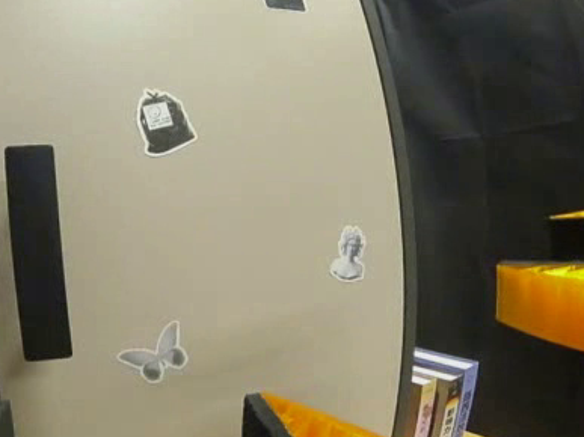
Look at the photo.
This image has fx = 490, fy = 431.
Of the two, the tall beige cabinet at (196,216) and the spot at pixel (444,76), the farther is the spot at pixel (444,76).
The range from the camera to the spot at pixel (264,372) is 35.4 cm.
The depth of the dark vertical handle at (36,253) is 26.4 cm.
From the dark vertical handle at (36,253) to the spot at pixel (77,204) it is 4.5 cm.
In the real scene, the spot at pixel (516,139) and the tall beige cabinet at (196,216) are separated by 99.7 cm, point to point.
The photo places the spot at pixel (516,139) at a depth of 107.7 cm.
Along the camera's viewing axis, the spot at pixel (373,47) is 43.1 cm out.
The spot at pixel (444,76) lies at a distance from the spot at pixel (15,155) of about 113.4 cm.
